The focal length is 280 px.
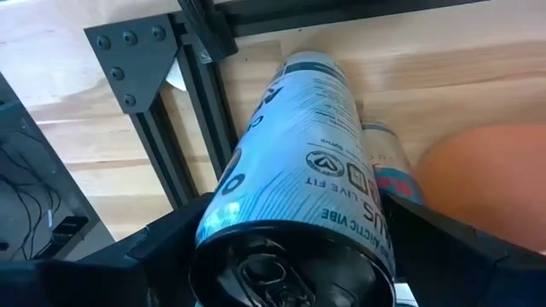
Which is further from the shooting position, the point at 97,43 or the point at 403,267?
the point at 97,43

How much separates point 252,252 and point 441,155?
0.198 m

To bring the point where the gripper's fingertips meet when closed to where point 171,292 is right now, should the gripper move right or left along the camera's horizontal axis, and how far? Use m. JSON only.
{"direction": "left", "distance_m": 0.036}

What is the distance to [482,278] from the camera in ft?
0.198

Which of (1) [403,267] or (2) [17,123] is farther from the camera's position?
(2) [17,123]

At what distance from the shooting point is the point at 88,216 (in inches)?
50.71

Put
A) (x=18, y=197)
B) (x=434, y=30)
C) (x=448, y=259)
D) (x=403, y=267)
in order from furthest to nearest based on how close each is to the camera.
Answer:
(x=18, y=197) → (x=434, y=30) → (x=403, y=267) → (x=448, y=259)

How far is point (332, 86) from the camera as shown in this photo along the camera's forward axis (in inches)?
5.41

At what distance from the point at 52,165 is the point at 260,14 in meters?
1.320

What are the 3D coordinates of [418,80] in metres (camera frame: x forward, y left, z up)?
(0.191, -0.099, 0.053)

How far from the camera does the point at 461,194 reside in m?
0.231

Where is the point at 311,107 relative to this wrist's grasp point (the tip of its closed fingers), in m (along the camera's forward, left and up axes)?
(0.001, -0.004, 0.039)

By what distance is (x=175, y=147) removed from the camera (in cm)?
24.4

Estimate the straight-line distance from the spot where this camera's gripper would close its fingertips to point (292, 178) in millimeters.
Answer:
36

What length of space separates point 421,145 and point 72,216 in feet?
4.942

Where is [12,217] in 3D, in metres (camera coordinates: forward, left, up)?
(1.274, 1.225, -0.287)

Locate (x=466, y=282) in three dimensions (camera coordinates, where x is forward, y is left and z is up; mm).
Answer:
(65, -45, -30)

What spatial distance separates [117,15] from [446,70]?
0.232m

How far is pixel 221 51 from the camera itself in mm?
173

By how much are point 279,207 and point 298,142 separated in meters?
0.028

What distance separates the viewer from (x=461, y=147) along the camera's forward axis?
0.681ft

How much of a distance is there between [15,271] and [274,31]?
0.184 metres

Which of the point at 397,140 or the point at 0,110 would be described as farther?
the point at 0,110

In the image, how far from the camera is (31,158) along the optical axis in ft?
3.610

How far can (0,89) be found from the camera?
4.018ft

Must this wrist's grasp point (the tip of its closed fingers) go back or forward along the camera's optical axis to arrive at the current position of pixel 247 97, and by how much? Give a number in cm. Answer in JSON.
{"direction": "forward", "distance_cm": 10.6}

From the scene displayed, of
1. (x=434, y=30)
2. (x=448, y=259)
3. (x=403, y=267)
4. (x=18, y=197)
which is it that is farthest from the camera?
(x=18, y=197)
